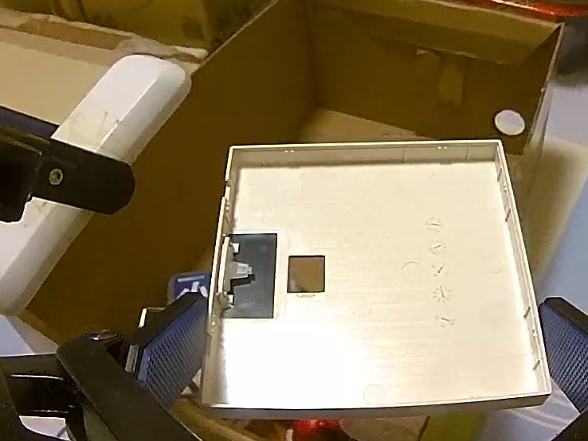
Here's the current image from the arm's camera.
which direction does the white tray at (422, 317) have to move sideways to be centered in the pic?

Left.

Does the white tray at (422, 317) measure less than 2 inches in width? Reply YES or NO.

NO.

